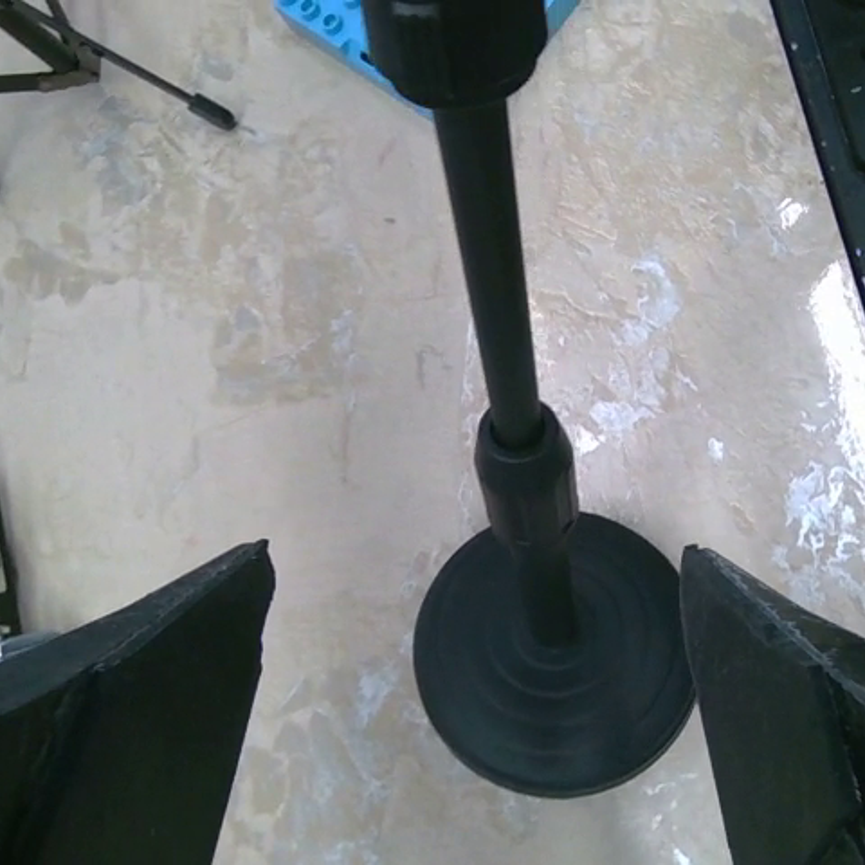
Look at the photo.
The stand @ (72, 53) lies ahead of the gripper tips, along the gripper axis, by 337 mm.
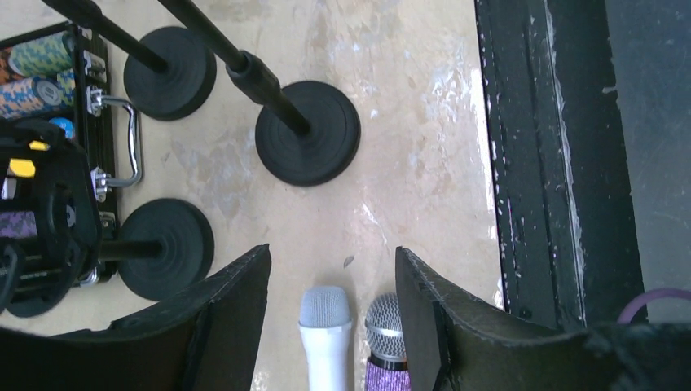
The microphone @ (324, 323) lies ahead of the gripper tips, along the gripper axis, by 37 mm.
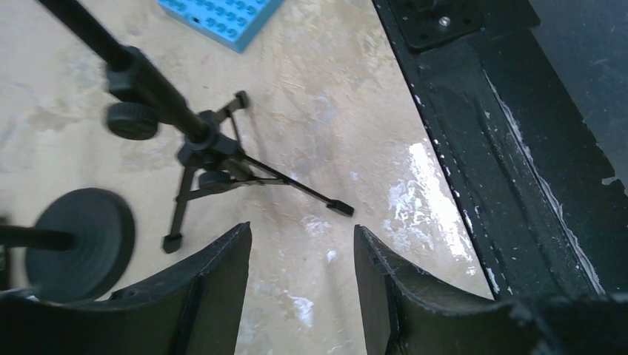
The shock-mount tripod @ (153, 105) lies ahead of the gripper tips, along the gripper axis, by 40 mm.
